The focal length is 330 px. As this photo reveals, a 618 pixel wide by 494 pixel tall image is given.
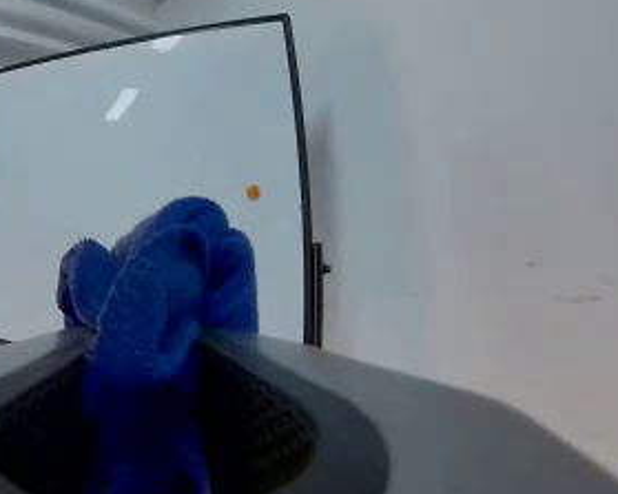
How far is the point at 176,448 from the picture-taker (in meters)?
0.100

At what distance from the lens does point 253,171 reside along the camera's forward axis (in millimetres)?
770

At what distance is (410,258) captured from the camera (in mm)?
931

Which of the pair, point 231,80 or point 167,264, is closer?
point 167,264

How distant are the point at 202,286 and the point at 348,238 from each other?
0.925 m

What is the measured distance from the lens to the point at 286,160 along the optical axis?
77.7 centimetres

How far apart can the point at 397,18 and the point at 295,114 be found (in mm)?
459

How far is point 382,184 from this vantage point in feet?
3.151

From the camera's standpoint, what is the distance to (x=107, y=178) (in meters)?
0.728

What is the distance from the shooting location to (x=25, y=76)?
0.675 meters

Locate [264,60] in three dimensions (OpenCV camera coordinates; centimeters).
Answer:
(-8.3, -45.8, 76.5)

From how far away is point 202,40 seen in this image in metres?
0.744

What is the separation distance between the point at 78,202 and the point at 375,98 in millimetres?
877

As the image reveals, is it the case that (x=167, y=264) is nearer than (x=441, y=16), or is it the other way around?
(x=167, y=264)

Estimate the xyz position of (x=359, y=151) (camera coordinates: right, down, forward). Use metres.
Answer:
(0.153, -0.262, 0.985)

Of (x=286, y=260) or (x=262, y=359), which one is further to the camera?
(x=286, y=260)

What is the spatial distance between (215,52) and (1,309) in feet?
3.177

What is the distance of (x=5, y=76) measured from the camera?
66.3 cm

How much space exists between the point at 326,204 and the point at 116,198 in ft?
2.000

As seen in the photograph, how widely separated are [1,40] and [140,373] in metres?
1.693

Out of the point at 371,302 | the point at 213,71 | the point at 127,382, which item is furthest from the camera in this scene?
the point at 371,302

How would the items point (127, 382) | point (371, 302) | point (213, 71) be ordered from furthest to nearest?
point (371, 302) > point (213, 71) > point (127, 382)

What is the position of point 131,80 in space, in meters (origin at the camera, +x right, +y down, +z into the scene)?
(-0.444, -0.436, 0.724)
